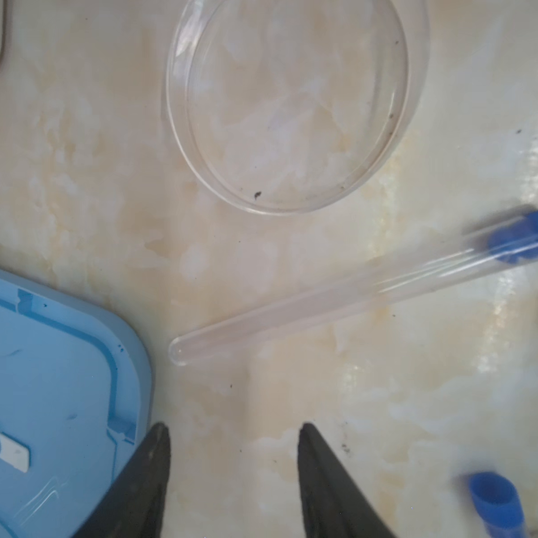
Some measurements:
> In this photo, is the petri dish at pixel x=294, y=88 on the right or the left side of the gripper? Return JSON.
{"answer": "right"}
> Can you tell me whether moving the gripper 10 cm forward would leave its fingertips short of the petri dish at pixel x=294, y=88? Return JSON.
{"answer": false}
